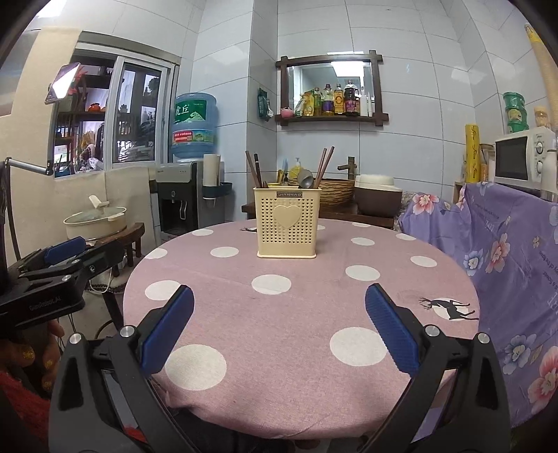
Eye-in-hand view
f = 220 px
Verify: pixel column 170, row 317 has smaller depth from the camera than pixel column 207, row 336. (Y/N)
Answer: Y.
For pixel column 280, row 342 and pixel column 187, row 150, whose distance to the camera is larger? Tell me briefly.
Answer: That would be pixel column 187, row 150.
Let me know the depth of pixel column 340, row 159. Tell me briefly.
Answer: I'd say 134.9 centimetres.
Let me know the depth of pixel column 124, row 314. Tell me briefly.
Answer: It's about 24.1 centimetres away.
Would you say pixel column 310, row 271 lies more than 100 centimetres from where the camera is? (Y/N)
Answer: N.
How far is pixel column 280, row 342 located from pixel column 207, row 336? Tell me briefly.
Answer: I get 9.1 centimetres.
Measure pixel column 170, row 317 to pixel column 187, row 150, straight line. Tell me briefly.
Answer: I'd say 117.5 centimetres.
